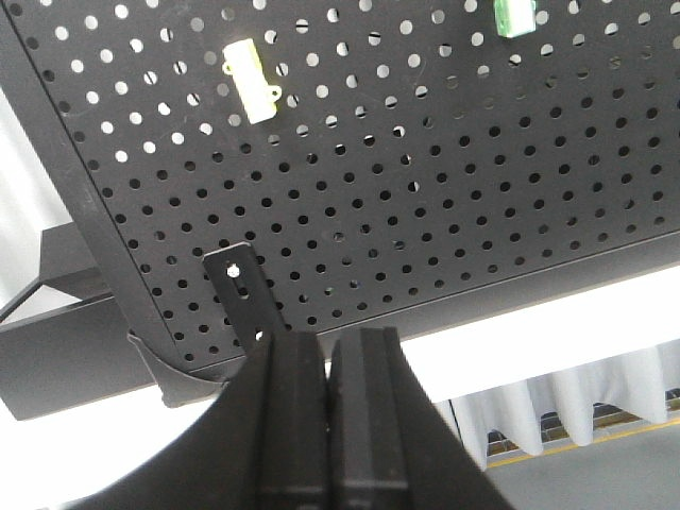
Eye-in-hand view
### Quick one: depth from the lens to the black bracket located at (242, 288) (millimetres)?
~304 mm

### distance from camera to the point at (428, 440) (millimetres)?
~74 mm

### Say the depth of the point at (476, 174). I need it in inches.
~11.0 in

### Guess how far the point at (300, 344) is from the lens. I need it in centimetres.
~10.3 cm

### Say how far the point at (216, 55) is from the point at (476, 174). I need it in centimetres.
~14.6 cm

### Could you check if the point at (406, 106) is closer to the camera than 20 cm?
No

